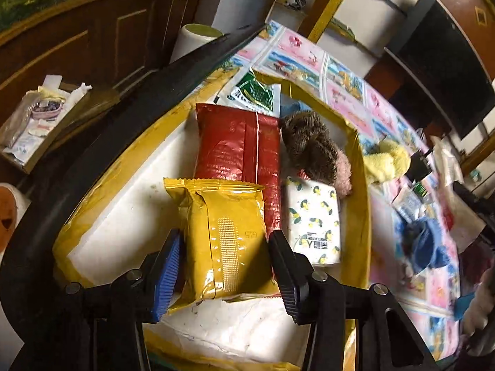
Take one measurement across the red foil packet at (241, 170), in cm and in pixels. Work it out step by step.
Physical size ≈ 6.4 cm
Opposite edges: (195, 170), (279, 170)
Apparent size = 279 - 195 = 84 px
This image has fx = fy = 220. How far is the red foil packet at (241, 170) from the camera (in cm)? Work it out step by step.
Distance = focal length · physical size / apparent size = 220 · 6.4 / 84 = 16.8 cm
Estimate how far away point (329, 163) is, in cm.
16.5
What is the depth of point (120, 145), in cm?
16.7
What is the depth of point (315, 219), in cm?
16.1
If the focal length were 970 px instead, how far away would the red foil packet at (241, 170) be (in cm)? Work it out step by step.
Distance = focal length · physical size / apparent size = 970 · 6.4 / 84 = 73.9 cm
